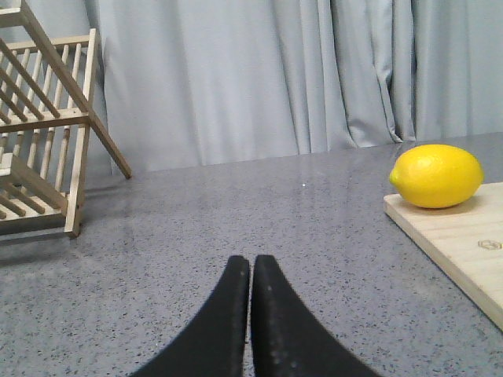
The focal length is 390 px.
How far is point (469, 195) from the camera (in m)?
0.380
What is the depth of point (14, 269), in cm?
42.0
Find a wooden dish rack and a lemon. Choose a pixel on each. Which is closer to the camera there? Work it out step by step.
Wooden dish rack: at (48, 115), depth ≈ 55.4 cm
Lemon: at (434, 176), depth ≈ 36.9 cm
Comparison: 36.9 < 55.4
Answer: lemon
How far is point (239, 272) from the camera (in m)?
0.095
